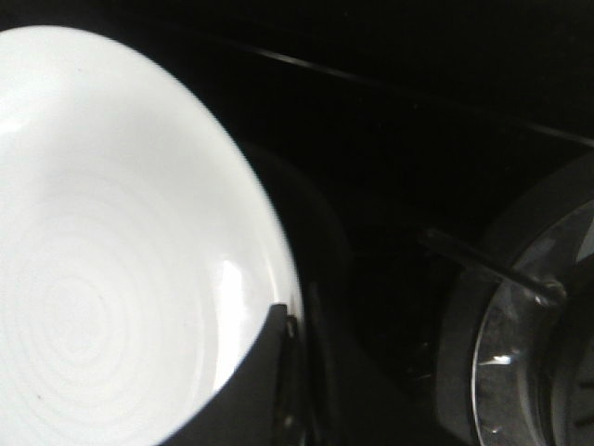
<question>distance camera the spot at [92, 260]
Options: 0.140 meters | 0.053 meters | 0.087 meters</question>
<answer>0.140 meters</answer>
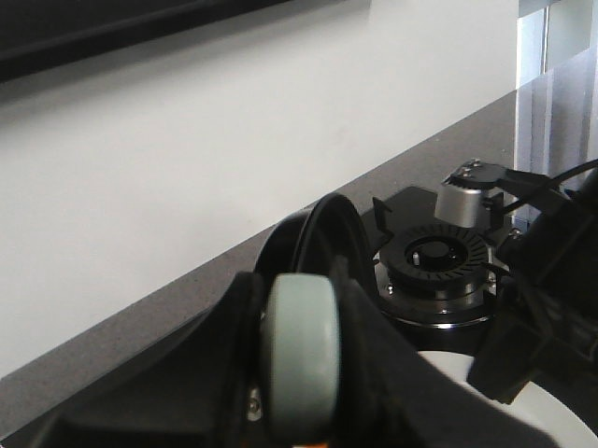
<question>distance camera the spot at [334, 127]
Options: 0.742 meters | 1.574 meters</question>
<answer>0.742 meters</answer>
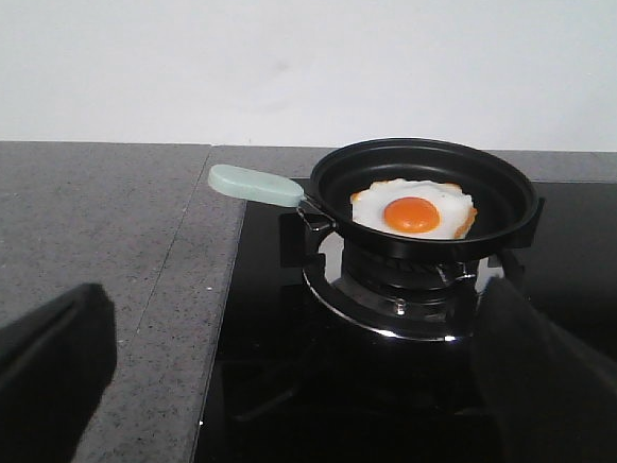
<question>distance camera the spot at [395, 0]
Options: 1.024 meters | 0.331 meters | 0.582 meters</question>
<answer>0.582 meters</answer>
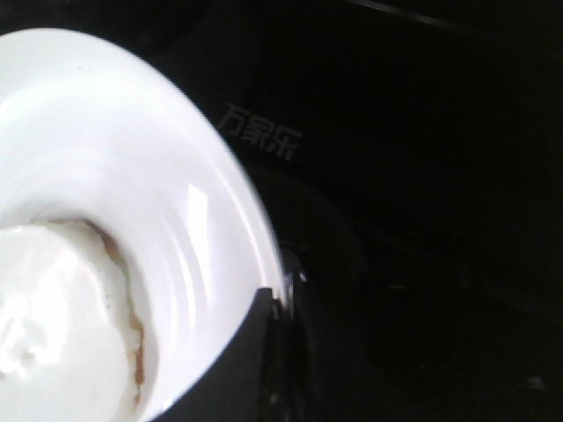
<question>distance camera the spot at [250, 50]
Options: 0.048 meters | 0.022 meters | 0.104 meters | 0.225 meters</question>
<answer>0.225 meters</answer>
